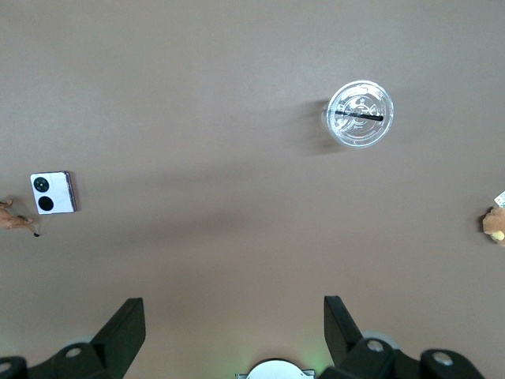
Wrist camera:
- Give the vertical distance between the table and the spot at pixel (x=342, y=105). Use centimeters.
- 13.3 centimeters.
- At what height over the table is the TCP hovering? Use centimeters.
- 46.1 centimeters.
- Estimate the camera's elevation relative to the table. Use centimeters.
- 60.7 centimeters.
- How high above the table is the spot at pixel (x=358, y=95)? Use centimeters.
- 13.5 centimeters.
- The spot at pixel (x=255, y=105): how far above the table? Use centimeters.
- 0.0 centimeters.
